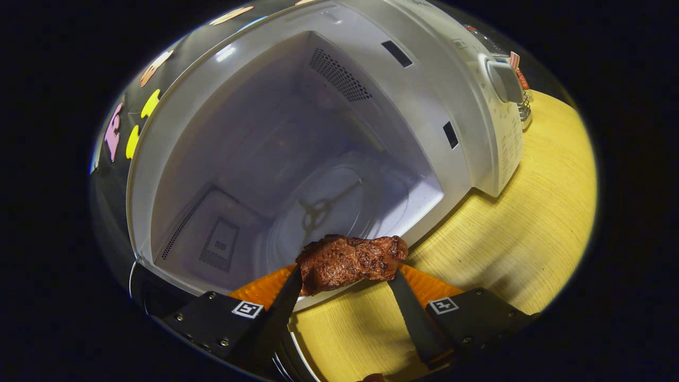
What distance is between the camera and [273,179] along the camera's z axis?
0.28 metres

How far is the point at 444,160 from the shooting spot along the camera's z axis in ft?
0.32

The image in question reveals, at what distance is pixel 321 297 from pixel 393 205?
137 millimetres

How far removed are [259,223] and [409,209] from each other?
0.909ft

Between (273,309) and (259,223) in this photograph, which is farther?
(259,223)

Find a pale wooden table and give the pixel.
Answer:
(530, 223)

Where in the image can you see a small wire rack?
(525, 108)

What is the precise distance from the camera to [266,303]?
0.251ft

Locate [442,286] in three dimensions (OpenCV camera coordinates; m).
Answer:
(0.065, 0.067, 0.087)

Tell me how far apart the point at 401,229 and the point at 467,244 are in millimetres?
66

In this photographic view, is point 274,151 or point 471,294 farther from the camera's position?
point 274,151

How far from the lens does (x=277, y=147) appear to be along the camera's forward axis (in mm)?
246

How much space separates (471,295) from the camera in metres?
0.06

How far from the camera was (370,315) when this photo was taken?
5.33 inches

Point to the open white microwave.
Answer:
[467,122]

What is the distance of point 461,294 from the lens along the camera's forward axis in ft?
0.22

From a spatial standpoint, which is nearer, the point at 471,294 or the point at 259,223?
the point at 471,294

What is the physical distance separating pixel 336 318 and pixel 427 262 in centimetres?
12.7

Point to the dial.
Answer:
(506,79)

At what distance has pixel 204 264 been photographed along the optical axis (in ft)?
0.49

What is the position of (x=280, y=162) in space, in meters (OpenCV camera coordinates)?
(-0.103, -0.067, 0.264)
